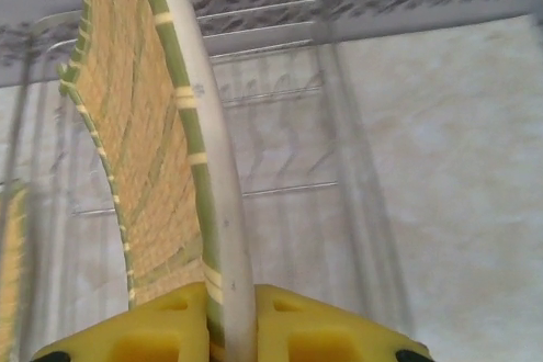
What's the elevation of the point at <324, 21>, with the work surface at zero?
about 3.3 centimeters

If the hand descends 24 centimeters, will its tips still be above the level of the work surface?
yes

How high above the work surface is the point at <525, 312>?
about 0.0 centimeters

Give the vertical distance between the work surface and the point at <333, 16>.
about 4.1 centimeters

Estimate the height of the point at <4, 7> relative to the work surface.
about 12.8 centimeters

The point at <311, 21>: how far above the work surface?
about 3.6 centimeters

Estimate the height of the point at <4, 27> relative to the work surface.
about 10.2 centimeters

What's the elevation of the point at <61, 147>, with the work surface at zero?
about 0.0 centimeters

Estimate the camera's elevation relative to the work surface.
about 43.7 centimeters

